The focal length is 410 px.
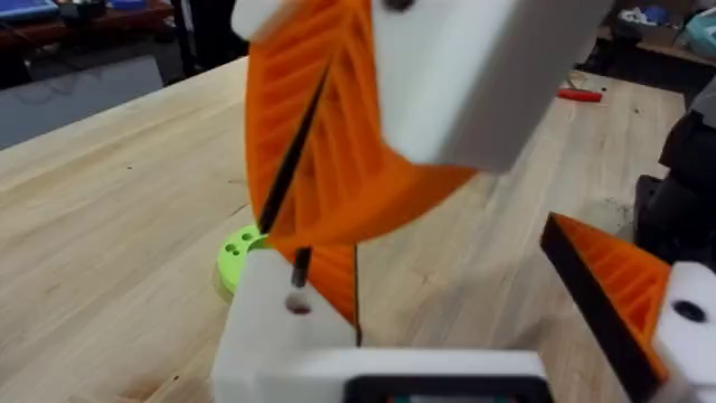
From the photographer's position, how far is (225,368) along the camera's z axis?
10.5cm

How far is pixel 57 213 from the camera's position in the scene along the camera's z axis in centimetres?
42.4

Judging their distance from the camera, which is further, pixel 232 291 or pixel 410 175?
pixel 232 291

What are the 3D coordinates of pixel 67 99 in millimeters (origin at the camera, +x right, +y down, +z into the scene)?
(-953, -353, 1351)

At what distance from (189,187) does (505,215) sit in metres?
0.364

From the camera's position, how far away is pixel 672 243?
409 millimetres

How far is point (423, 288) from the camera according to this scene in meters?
0.373

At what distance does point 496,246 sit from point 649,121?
0.470 m

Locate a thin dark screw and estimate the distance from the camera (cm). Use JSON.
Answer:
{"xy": [299, 265], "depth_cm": 12.9}

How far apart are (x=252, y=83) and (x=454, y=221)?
1.157 ft

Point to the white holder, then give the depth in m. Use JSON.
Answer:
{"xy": [274, 335], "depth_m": 0.104}

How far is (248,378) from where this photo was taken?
0.104 m

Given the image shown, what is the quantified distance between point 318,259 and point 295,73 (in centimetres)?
7.7

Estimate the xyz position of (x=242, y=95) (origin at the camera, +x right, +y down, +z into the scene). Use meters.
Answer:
(-0.185, -0.180, 0.669)

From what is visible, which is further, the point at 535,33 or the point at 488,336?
the point at 488,336

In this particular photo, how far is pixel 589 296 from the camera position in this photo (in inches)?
5.29

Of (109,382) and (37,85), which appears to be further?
(37,85)

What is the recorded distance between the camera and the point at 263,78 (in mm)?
133

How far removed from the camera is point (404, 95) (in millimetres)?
85
